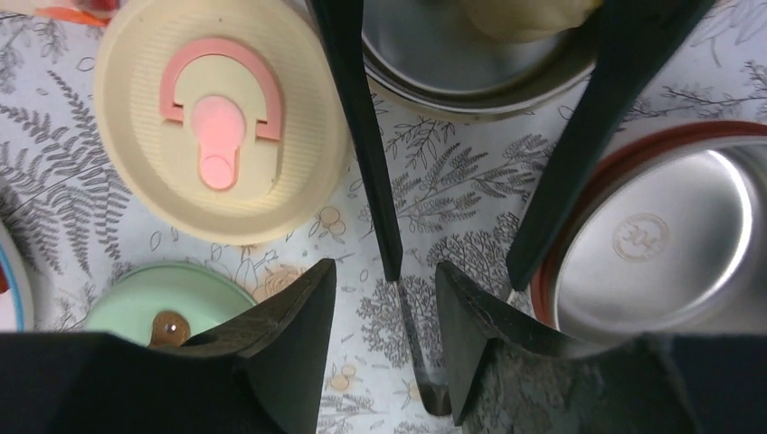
Hooking the lid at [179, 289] and towing it leftward across the picture would take it which way, toward the centre or away from the centre? Away from the centre.
If the two vertical halves of the frame changed places, would the lid be found to the left of the centre line? No.
